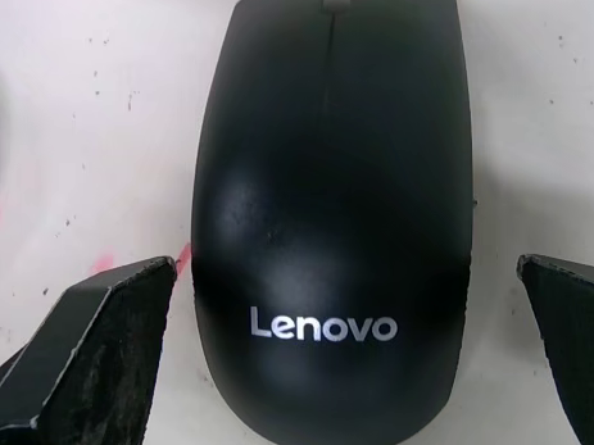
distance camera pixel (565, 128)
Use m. 0.119 m
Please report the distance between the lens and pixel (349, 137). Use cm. 9.6 cm
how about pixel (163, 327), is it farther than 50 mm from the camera Yes
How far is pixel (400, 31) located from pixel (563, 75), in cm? 4.5 cm
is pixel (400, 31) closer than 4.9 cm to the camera No
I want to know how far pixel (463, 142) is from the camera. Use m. 0.105 m
